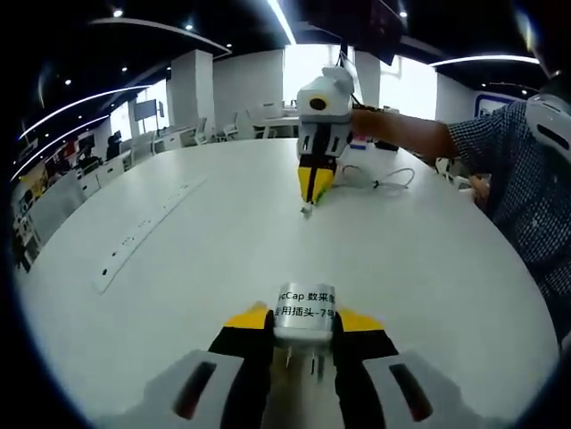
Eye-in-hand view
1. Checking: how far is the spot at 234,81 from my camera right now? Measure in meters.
3.494m.
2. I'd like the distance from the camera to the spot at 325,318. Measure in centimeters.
8.9cm.
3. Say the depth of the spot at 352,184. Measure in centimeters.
32.5cm.
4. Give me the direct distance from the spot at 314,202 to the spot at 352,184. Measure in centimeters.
10.6cm.
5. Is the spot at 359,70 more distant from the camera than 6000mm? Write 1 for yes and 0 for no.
0
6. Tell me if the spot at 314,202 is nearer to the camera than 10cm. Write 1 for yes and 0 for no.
0
